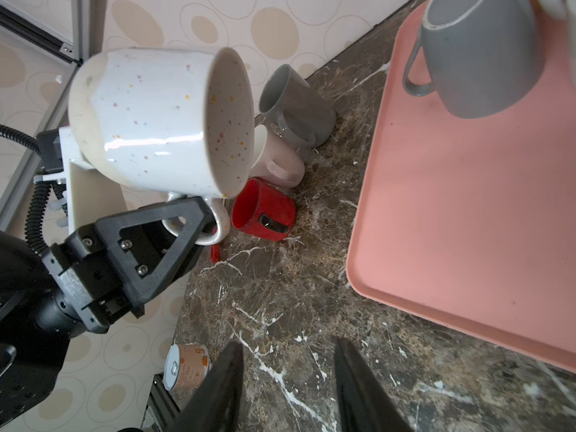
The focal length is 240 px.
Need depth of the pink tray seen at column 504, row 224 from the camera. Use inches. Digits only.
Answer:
8.1
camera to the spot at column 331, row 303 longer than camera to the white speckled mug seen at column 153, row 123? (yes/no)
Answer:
Yes
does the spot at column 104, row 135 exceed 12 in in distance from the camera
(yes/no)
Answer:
No
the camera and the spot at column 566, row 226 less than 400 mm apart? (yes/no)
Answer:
Yes
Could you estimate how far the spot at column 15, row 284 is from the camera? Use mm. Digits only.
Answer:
188
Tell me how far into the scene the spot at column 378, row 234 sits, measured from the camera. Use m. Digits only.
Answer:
0.293
